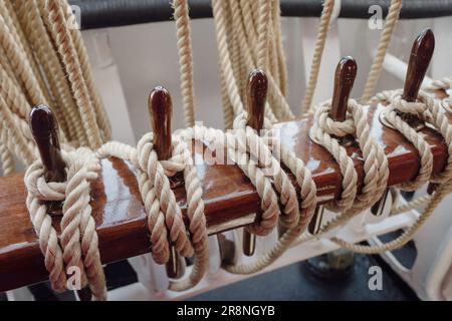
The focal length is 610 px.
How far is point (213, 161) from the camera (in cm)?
119.1
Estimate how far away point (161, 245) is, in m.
1.075
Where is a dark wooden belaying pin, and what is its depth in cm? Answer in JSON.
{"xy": [50, 158], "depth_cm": 100.9}
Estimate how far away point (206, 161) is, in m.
1.192
